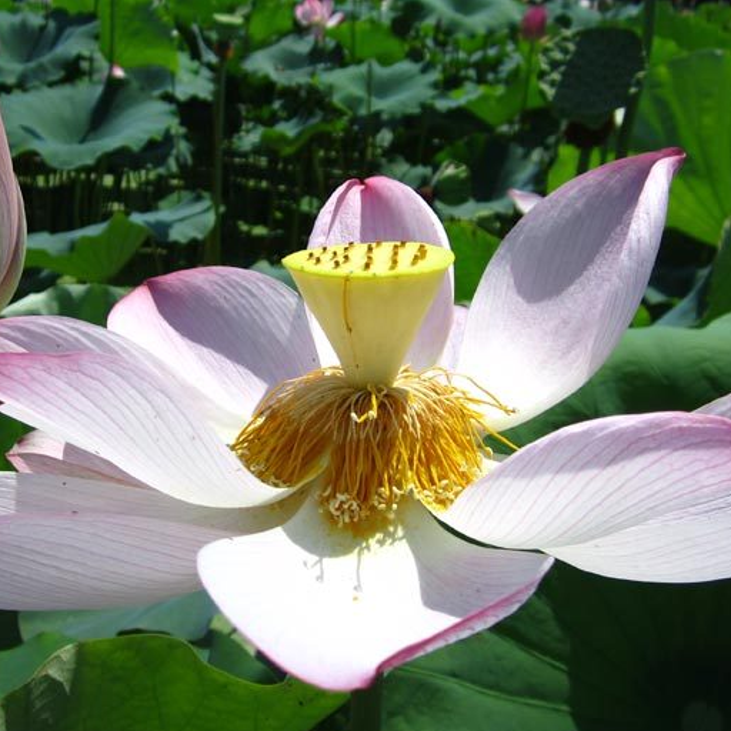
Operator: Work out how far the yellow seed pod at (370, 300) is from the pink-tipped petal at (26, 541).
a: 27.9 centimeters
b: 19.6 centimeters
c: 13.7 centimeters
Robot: c
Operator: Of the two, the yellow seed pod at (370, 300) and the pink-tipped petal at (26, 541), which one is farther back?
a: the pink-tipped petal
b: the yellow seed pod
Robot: b
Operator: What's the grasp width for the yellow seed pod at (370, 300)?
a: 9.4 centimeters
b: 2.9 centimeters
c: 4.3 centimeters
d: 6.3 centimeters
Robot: c
